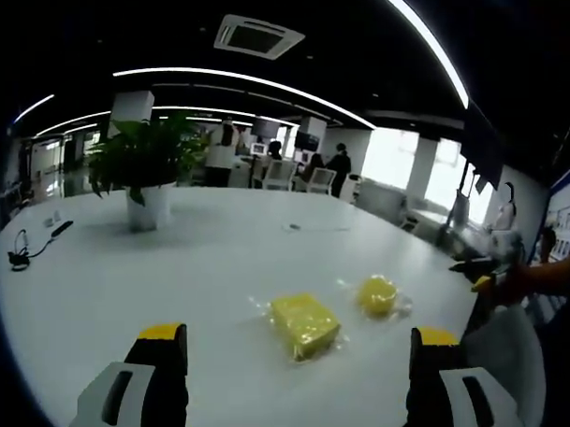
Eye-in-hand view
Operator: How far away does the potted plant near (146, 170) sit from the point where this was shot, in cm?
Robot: ~39.8 cm
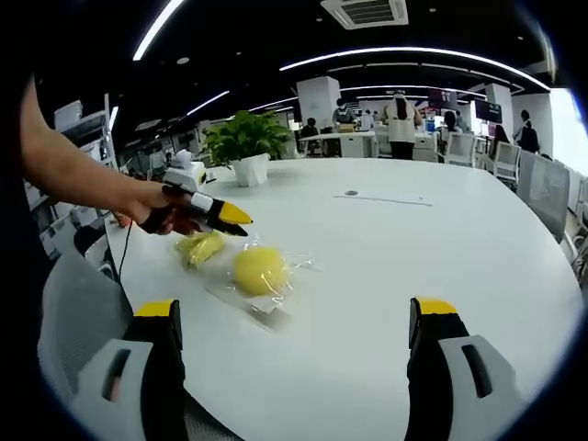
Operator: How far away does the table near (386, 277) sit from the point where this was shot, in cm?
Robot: ~25.5 cm
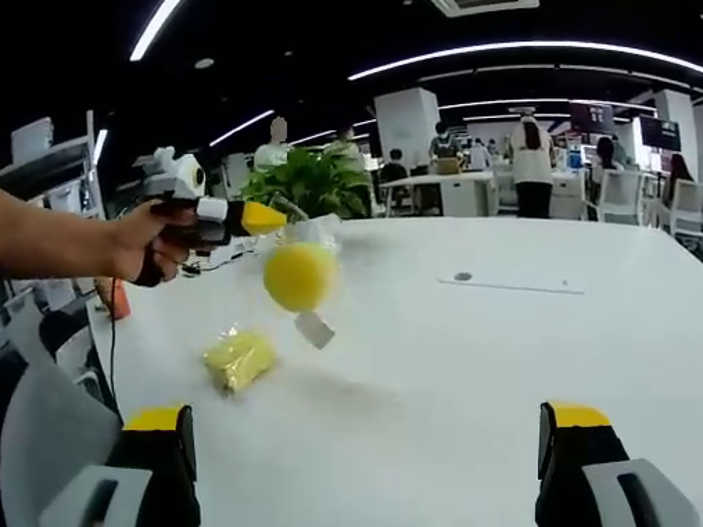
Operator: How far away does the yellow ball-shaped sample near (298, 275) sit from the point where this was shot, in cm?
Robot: ~28.3 cm
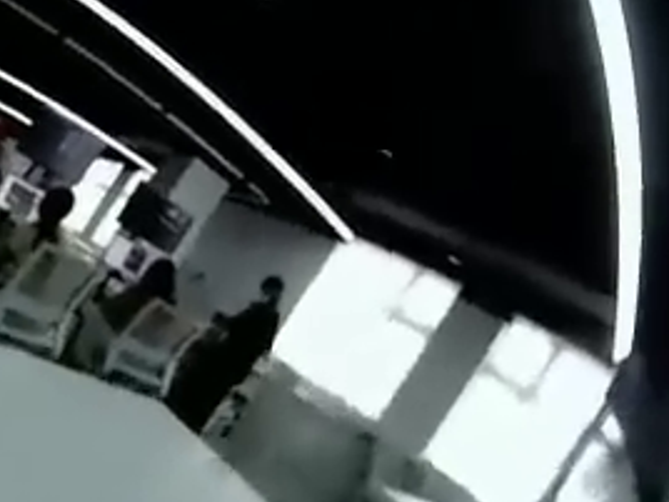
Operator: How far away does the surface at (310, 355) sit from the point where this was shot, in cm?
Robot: ~528.1 cm
